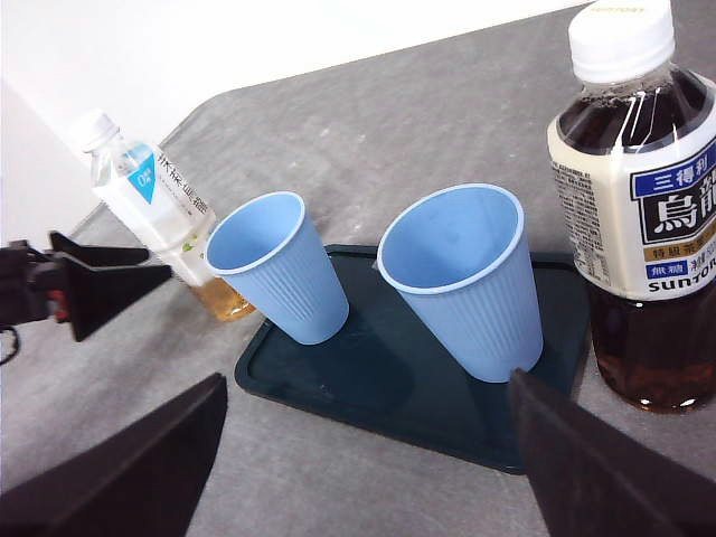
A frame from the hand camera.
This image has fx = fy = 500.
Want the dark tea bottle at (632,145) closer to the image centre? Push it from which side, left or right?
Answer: Right.
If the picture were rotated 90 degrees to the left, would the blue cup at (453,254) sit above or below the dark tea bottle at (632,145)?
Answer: Below.
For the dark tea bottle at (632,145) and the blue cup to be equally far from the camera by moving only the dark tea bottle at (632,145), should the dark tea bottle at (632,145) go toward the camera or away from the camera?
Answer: Away from the camera.
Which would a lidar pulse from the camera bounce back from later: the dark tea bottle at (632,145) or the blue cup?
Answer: The blue cup.
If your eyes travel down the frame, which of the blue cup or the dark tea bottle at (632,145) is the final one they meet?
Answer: The blue cup.
